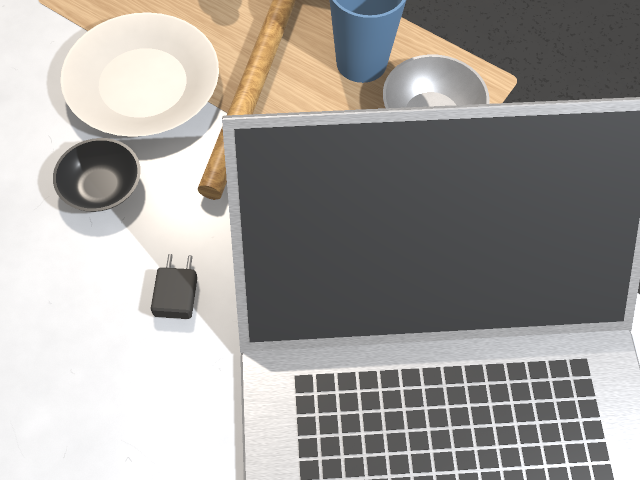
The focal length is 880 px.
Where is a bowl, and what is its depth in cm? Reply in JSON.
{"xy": [96, 174], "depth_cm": 89.0}
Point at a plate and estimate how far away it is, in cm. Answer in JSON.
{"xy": [139, 74], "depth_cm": 95.0}
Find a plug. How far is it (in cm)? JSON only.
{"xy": [174, 291], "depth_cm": 81.3}
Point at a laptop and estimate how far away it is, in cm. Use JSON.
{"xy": [438, 291], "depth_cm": 77.7}
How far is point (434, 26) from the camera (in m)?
2.077
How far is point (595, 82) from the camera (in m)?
2.005
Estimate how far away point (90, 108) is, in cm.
91.7
